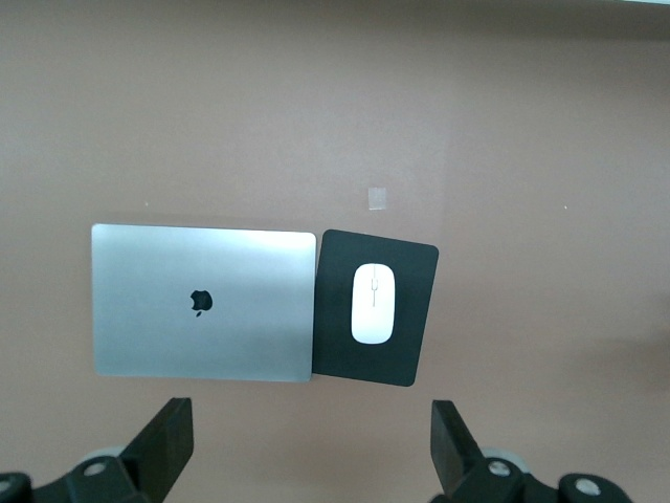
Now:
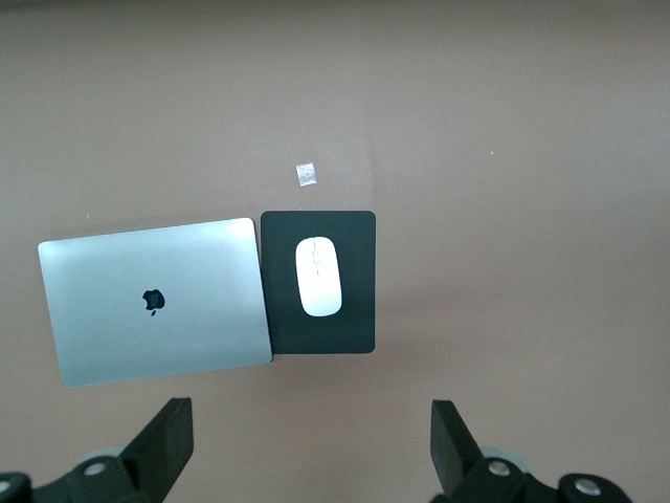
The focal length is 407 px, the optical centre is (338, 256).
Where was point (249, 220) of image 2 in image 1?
[312, 236]
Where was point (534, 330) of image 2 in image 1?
[574, 389]
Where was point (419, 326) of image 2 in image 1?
[462, 367]
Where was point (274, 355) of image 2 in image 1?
[313, 374]
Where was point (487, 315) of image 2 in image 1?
[530, 367]
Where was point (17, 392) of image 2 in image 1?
[45, 371]
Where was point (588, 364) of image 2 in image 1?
[622, 430]
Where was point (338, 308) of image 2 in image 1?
[386, 339]
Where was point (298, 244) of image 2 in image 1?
[358, 268]
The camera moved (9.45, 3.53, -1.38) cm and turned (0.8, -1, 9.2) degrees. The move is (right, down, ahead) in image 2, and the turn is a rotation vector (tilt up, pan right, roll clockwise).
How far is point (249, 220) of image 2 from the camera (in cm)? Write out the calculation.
Same point in image 1: (312, 236)
Lens distortion: small
Without the rotation = (312, 236) rotated by (-0.8, 1, -9.2) degrees = (317, 246)
Shift in x = 317 - 249 = 68 px
Pixels from centre = 317 - 338 = -21 px
Depth = (focal length · move right - pixels from centre · move ahead) / shift = (407 · 9.45 - (-21) · (-1.38)) / 68 = (3846.15 - 28.98) / 68 = 3817.17 / 68 = 56.1 cm
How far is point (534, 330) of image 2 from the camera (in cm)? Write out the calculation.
Same point in image 1: (574, 389)
Lens distortion: small
Without the rotation = (574, 389) rotated by (-0.8, 1, -9.2) degrees = (604, 356)
Shift in x = 604 - 534 = 70 px
Pixels from centre = 604 - 338 = 266 px
Depth = (focal length · move right - pixels from centre · move ahead) / shift = (407 · 9.45 - 266 · (-1.38)) / 70 = (3846.15 - (-367.08)) / 70 = 4213.23 / 70 = 60.2 cm
